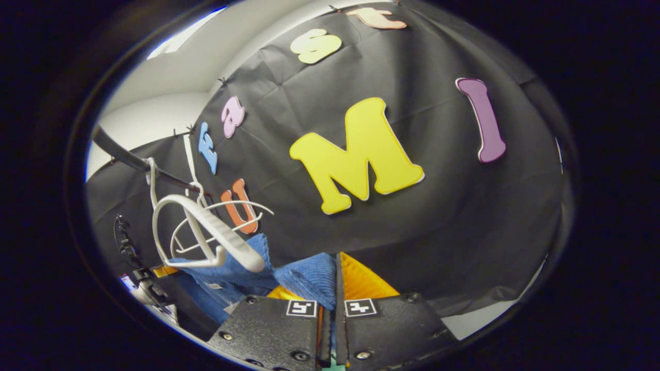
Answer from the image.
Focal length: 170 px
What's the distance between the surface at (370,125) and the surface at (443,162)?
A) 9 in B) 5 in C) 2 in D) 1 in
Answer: A
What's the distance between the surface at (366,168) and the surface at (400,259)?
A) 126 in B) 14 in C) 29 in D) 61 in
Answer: B
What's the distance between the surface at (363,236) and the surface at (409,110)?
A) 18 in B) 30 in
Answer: A
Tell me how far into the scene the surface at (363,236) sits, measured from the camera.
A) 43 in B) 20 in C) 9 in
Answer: B
